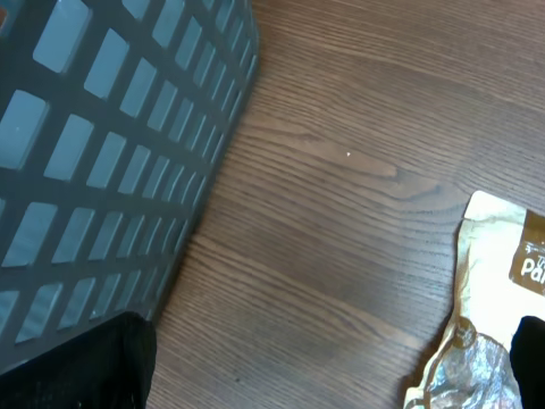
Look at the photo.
**Question:** How far is the grey lattice basket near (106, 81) from the end effector fingertips?
**Answer:** approx 13 cm

